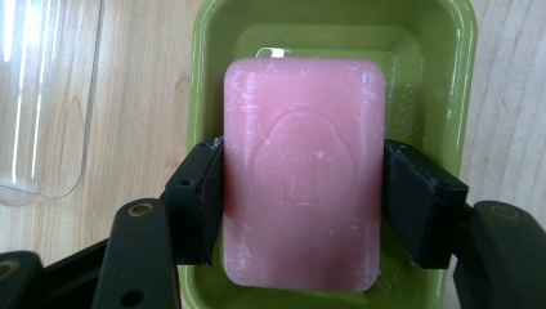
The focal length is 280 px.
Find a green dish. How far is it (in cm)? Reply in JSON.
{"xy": [414, 35], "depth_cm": 9.8}
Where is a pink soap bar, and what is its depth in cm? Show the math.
Position in the image: (304, 104)
Endpoints: (298, 287), (305, 58)
Size in the image = √((305 - 298)² + (287 - 58)²) = 229 px
Actual size ≈ 6.5 cm
Depth = focal length · actual size / size in the image = 280 · 6.5 / 229 = 7.9 cm
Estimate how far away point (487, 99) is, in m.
0.11
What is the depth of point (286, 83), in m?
0.08
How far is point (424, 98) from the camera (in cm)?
9.6
